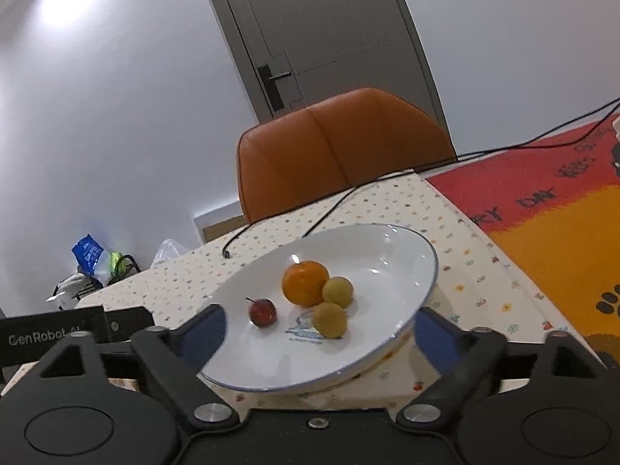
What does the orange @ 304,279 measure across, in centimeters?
3.6 centimeters.
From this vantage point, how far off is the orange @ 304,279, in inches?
11.8 inches.
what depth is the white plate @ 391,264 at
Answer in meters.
0.301 meters.
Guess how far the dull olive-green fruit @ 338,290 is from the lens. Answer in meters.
0.285 meters.
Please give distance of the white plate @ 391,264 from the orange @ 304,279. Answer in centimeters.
7.6 centimeters.
